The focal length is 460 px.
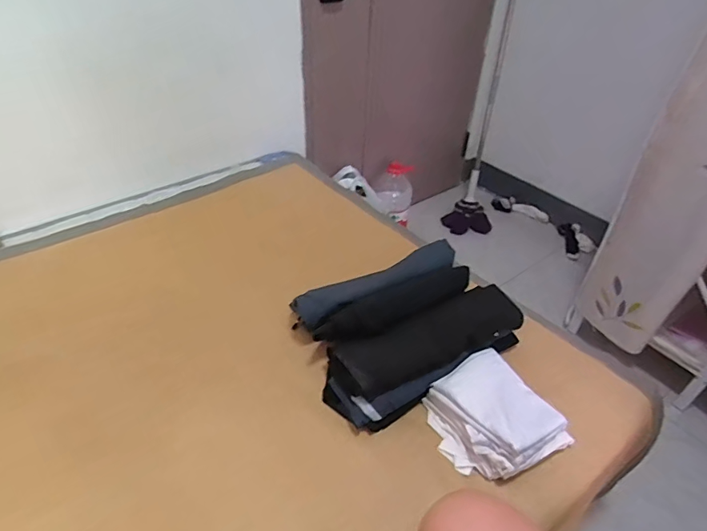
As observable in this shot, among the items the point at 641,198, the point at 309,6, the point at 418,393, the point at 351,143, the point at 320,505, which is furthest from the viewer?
the point at 351,143

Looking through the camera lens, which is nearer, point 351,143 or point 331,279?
point 331,279

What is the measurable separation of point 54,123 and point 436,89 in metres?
1.26

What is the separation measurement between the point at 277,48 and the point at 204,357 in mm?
876

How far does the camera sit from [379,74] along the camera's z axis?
5.202ft

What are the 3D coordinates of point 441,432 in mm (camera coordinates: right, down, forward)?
(140, 267, 724)

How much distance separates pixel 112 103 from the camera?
1.18m

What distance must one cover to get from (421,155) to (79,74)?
116.6 cm

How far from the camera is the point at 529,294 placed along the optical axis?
5.774 feet

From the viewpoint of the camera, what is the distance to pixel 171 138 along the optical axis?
1.28 metres

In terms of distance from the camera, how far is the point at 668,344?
4.000 feet

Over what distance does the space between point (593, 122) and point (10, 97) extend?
1517 millimetres

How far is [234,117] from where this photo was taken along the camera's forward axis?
1.31m

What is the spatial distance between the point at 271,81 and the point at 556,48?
869 millimetres

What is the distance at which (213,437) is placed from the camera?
70.8 centimetres

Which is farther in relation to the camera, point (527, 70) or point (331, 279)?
point (527, 70)

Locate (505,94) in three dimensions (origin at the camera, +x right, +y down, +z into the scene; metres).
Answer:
(0.541, -0.605, 1.657)

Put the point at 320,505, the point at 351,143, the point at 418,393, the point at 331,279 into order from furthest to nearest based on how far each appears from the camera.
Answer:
the point at 351,143, the point at 331,279, the point at 418,393, the point at 320,505

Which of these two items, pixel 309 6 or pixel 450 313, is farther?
pixel 309 6

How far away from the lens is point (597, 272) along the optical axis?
4.073ft

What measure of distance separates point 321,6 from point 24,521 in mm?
1269

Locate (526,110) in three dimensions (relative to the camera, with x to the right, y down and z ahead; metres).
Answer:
(0.597, -0.535, 1.608)

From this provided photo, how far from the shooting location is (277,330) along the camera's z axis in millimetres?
856
